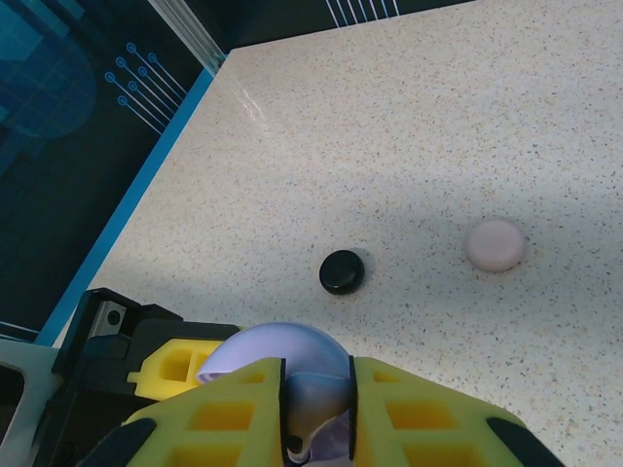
Reply with right or left: which side of the black case at (343, 271) is the pink case at (494, 244) on in the image?
right

Is the black case at (343, 271) less broad than 10 cm?
yes

